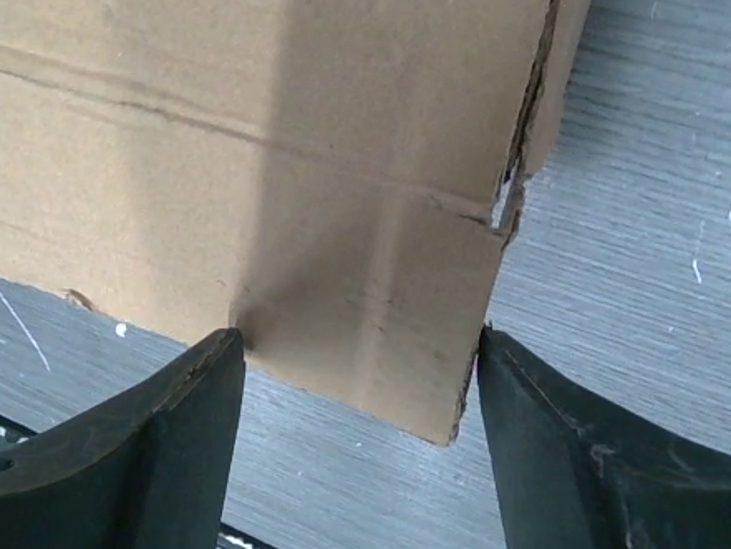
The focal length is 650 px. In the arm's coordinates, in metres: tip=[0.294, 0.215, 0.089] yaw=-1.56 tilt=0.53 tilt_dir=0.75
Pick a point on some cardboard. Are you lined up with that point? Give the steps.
Cardboard: at (198, 93)
Going straight down, the gripper lands at: (354, 337)
Gap right in the image ≈ -0.032 m
Gap up in the image ≈ 0.054 m
Image right, in the arm's axes = (cos(yaw), sin(yaw)) = (cos(-1.56), sin(-1.56)) = (0.011, -1.000)
Image up, in the arm's axes = (-sin(yaw), cos(yaw)) = (1.000, 0.011)
Move = gap right * image right + gap up * image up = -0.032 * (0.011, -1.000) + 0.054 * (1.000, 0.011) = (0.054, 0.033) m
Target = tip + move = (0.294, 0.215) + (0.054, 0.033) = (0.348, 0.248) m
Distance to move = sqrt(0.054^2 + 0.033^2) = 0.063 m
Lined up (within 0.02 m)? 0.063 >= 0.02, so no
